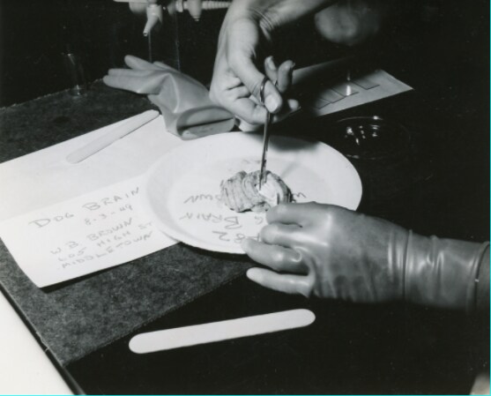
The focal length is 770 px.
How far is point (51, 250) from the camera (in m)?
0.68
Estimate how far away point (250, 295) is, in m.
0.70
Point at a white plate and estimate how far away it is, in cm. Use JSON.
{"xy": [220, 160], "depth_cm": 80.1}
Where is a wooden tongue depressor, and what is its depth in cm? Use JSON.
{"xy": [219, 331], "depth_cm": 64.2}
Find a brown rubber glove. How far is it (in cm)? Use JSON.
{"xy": [362, 259], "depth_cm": 65.6}
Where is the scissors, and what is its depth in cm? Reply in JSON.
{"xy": [264, 134], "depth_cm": 75.1}
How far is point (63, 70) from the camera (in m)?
0.94
